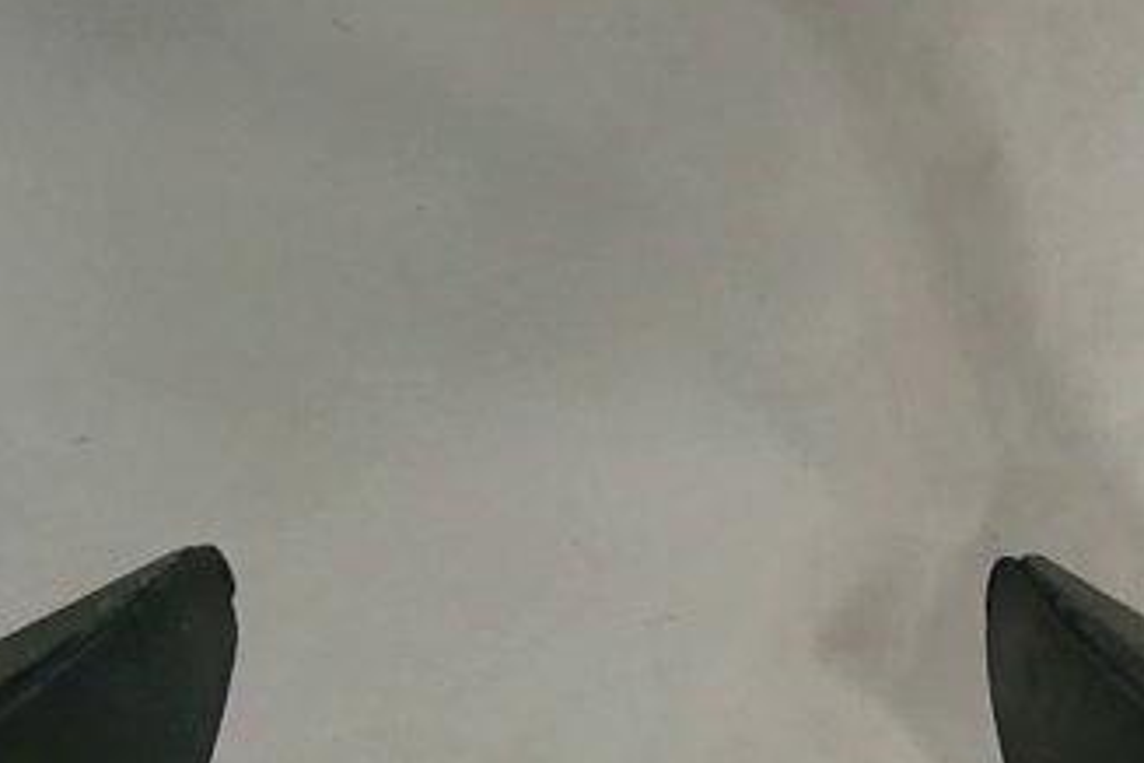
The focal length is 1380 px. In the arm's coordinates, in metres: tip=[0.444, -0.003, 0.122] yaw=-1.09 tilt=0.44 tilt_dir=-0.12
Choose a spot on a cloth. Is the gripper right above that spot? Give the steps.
Cloth: pixel (610, 117)
Spot straight below the gripper: (487, 228)
Gap right in the image: about 0.022 m
Gap up in the image: about 0.018 m
Image right, in the arm's axes = (cos(yaw), sin(yaw)) = (cos(-1.09), sin(-1.09)) = (0.462, -0.887)
Image up, in the arm's axes = (-sin(yaw), cos(yaw)) = (0.887, 0.462)
Move = gap right * image right + gap up * image up = 0.022 * (0.462, -0.887) + 0.018 * (0.887, 0.462) = (0.026, -0.011) m
New position = tip + move = (0.444, -0.003) + (0.026, -0.011) = (0.470, -0.014) m
Length of the move = sqrt(0.026^2 + (-0.011)^2) = 0.028 m
Lined up (within 0.02 m)? 0.028 >= 0.02, so no
